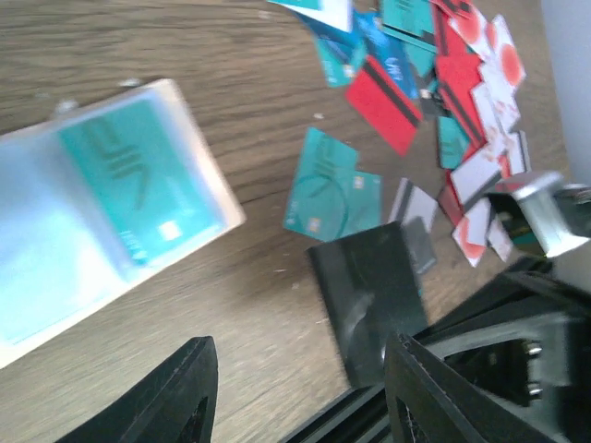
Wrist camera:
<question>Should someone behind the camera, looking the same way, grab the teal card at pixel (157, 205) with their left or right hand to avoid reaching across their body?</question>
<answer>left</answer>
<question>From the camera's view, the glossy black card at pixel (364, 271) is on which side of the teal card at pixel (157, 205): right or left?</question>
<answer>right</answer>
